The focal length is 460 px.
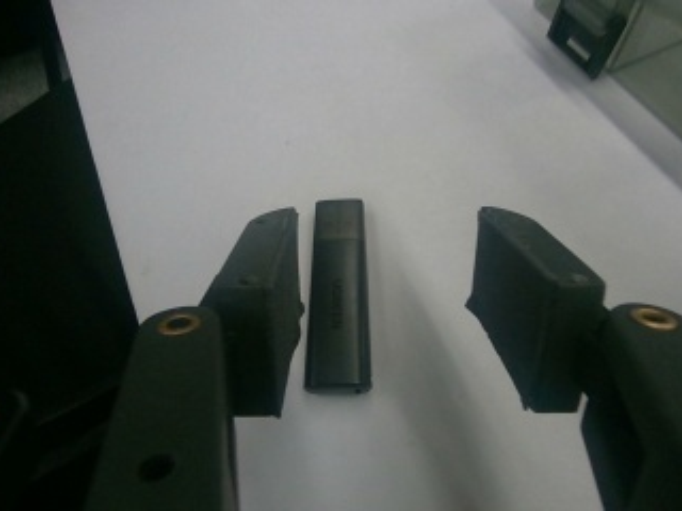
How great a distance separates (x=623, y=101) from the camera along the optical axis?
0.166 metres

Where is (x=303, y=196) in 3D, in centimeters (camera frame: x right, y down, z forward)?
(-1.3, -2.0, 16.2)

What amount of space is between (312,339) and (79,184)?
20.7 cm

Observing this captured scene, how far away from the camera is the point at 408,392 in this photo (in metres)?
0.127

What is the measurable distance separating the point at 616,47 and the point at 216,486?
18.5 centimetres

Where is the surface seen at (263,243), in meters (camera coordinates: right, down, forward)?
(-0.015, -0.002, 0.091)

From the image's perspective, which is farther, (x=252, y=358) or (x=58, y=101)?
(x=58, y=101)

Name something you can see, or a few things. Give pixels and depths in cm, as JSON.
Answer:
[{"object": "white worktop", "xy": [416, 128], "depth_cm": 17.1}, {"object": "slim black stick", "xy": [337, 294], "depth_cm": 13.5}]

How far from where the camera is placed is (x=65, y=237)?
248 mm

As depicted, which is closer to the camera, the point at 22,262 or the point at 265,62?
the point at 265,62

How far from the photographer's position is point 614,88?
0.169 m

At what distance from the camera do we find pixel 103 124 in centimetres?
19.0

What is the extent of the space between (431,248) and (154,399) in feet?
0.344

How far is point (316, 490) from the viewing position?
11.9cm

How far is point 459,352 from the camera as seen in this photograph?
131 mm

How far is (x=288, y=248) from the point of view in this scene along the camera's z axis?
3.67 inches

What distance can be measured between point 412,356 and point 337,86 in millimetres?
113

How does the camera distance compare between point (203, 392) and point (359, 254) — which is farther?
point (359, 254)
